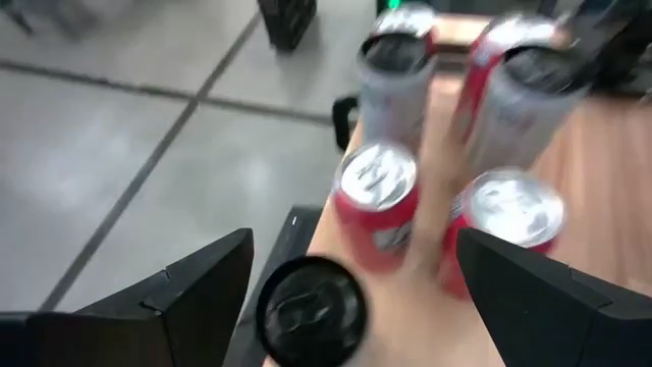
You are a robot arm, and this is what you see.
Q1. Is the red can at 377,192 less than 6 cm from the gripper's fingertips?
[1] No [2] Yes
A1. [1] No

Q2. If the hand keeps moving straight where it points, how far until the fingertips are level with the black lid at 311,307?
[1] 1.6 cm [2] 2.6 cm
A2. [2] 2.6 cm

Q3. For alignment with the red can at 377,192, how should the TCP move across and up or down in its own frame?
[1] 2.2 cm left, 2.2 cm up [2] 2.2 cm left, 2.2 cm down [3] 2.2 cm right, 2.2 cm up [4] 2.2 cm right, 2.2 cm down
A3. [4] 2.2 cm right, 2.2 cm down

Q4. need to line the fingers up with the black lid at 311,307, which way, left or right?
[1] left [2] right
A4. [1] left

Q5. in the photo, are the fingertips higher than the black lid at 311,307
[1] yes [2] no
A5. [1] yes

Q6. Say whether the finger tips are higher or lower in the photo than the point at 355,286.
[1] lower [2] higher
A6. [2] higher

